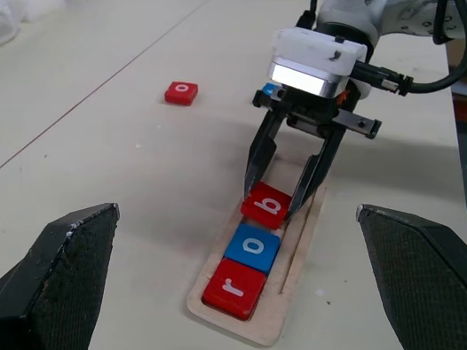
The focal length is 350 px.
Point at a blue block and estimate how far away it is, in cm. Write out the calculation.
Location: (253, 246)
Edges: (232, 238), (274, 256)
Span in the image = sqrt((274 - 232)^2 + (256 - 238)^2) = 46 px
Actual span ≈ 3.0 cm
Depth = focal length * actual span / span in the image = 350 * 3.0 / 46 = 22.8 cm
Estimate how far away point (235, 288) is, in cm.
21.5
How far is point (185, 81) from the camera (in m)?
0.399
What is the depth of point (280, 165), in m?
0.300
